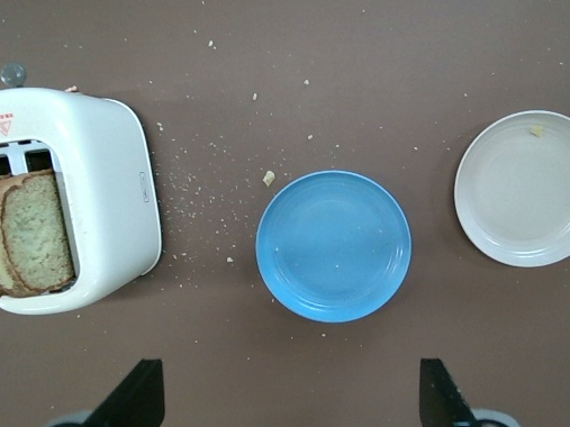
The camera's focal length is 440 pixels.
[request] need width of the blue plate located at (335, 246)
I need it in mm. Leave out the unit.
[reply] 199
[request] Okay, the white toaster located at (102, 188) versus the beige plate located at (533, 188): which one's closer to the camera?
[reply] white toaster
